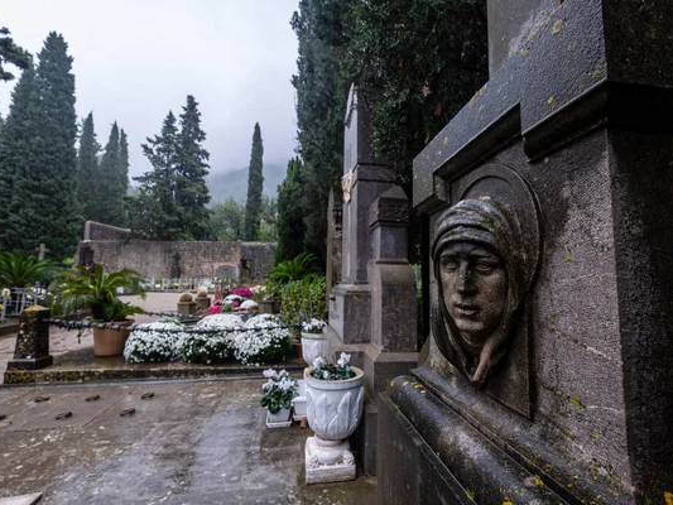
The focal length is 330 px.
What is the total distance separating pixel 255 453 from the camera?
3.01 meters

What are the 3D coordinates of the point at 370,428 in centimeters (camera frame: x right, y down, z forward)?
(29, 150, 280)

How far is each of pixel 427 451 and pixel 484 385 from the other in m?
0.33

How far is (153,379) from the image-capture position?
5.23m

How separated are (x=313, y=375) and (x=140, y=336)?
4302 millimetres

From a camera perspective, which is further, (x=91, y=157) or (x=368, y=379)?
(x=91, y=157)

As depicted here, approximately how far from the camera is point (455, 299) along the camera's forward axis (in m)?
1.11

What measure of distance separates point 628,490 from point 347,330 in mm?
2992

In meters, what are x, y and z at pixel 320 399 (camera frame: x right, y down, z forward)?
(-0.13, 1.21, 2.71)

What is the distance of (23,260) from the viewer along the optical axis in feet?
33.7

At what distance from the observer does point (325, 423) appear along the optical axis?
268cm

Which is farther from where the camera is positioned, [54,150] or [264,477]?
[54,150]

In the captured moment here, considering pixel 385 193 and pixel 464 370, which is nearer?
pixel 464 370

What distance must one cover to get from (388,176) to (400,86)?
3.42ft

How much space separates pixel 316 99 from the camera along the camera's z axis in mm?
8267

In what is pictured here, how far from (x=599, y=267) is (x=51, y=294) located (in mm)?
12225

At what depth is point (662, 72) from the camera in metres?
0.73

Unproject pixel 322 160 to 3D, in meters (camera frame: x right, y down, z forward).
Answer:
(-0.33, -2.21, 7.94)

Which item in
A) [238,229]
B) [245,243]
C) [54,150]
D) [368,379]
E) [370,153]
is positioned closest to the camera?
[368,379]

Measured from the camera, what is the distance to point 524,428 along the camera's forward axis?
0.98 m

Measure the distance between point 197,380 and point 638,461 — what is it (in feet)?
18.2

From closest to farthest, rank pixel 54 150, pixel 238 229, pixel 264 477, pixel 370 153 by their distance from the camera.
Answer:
1. pixel 264 477
2. pixel 370 153
3. pixel 54 150
4. pixel 238 229

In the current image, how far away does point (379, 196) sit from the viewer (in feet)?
11.7
